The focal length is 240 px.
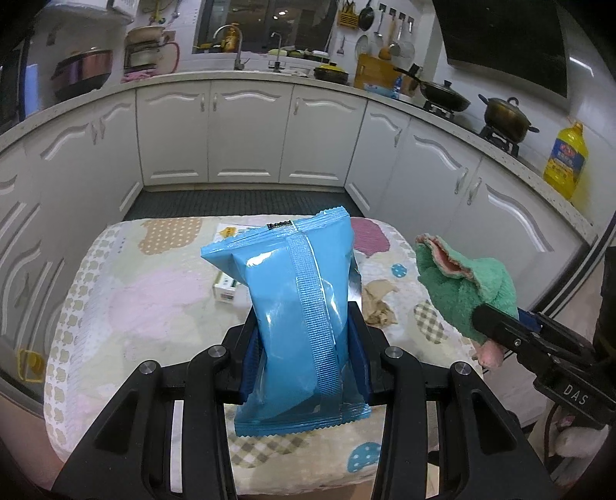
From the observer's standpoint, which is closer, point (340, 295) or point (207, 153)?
point (340, 295)

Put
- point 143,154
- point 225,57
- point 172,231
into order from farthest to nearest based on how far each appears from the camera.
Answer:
point 225,57, point 143,154, point 172,231

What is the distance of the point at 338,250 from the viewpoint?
121mm

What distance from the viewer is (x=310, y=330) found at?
98 mm

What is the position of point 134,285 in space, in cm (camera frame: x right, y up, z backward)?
(-22.9, -4.6, -25.6)

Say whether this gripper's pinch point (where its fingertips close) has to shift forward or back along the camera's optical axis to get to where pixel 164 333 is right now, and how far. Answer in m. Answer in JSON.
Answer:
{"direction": "forward", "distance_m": 0.092}

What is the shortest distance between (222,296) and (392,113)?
1.199 m

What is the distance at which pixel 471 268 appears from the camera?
0.131m

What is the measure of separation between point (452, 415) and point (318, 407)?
6.5 cm

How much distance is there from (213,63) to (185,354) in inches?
73.30

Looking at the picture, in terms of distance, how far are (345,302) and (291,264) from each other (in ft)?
0.101

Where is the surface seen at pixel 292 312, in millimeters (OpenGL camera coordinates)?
(-5, -26, -98)

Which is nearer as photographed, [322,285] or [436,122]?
[322,285]

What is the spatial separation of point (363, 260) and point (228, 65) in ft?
5.697

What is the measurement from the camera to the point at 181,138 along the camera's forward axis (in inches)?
44.44

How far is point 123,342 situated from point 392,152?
123.9 cm

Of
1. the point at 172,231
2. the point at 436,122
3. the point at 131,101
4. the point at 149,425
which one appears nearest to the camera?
the point at 149,425

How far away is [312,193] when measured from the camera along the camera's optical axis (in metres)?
1.571

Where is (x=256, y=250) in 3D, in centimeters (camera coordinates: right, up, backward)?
(-2.3, 0.1, -11.0)

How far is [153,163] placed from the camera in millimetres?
1174

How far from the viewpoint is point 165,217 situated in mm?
1140

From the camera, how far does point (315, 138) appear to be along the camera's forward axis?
4.387 ft

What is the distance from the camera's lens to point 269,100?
1115mm

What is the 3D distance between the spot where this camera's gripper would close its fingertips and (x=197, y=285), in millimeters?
205

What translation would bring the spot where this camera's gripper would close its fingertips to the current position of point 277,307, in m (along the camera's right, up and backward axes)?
(-0.011, 0.011, 0.034)

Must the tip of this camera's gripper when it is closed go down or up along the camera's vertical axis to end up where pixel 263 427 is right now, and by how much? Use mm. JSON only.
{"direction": "down", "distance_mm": 53}

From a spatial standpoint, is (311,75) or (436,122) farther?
(311,75)
